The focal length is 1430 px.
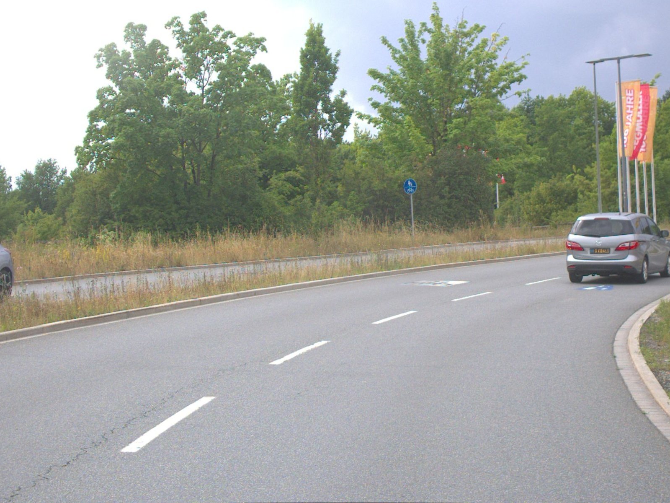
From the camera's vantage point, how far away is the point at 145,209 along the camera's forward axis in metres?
52.5

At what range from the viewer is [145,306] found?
75.2 feet

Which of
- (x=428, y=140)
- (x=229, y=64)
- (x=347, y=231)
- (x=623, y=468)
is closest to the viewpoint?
(x=623, y=468)

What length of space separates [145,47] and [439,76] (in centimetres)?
1460

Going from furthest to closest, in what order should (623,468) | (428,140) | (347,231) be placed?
(428,140) → (347,231) → (623,468)

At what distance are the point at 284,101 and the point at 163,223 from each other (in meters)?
6.30

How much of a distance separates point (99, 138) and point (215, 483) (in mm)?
46080

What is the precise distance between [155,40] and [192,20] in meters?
2.33

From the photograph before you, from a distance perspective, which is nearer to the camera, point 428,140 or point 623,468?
point 623,468

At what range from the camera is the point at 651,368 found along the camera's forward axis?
15128 millimetres

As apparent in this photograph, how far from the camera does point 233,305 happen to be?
955 inches

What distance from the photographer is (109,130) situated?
176 feet

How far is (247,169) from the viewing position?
182 feet

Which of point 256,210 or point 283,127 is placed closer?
point 256,210

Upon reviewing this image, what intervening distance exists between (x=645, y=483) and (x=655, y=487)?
14 cm

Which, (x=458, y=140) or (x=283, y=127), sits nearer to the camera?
(x=283, y=127)

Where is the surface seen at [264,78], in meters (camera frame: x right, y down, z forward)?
(-2.54, -6.21, 51.82)

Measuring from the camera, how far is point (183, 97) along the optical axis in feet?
167

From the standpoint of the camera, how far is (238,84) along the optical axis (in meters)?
51.6

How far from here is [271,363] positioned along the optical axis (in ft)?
51.3

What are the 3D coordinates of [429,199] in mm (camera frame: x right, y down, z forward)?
(3945, -2154, 59917)

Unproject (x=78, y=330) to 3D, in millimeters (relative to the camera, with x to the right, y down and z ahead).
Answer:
(-3432, 1048, 19242)

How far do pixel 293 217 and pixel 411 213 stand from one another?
6157 mm
